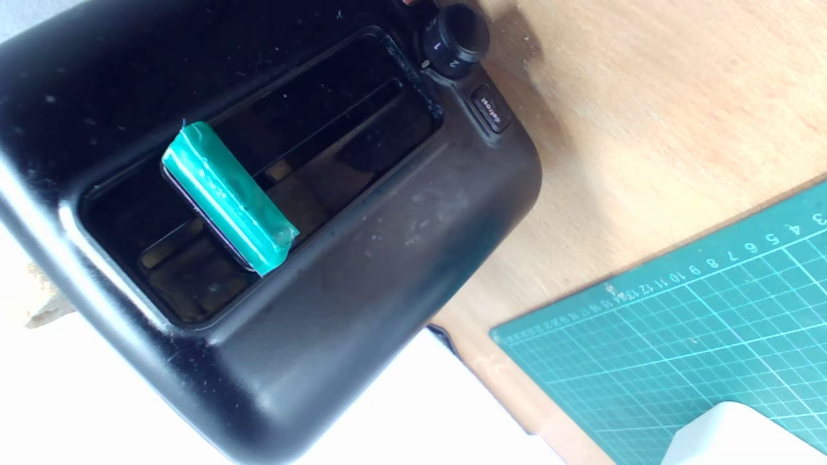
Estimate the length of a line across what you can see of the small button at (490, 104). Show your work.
Real size ≈ 2.2 cm
Opposite edges: (478, 88), (506, 126)
Size in pixels = √((506 − 478)² + (126 − 88)²) = 47 px
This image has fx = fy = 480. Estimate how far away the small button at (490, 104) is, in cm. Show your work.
Depth = focal length × real size / size in pixels = 480 × 2.2 / 47 = 22.5 cm
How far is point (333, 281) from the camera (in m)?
0.180
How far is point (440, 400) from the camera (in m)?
0.455
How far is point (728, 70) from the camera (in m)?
0.175
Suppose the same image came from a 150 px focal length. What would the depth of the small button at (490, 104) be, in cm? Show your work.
Depth = focal length × real size / size in pixels = 150 × 2.2 / 47 = 7.0 cm
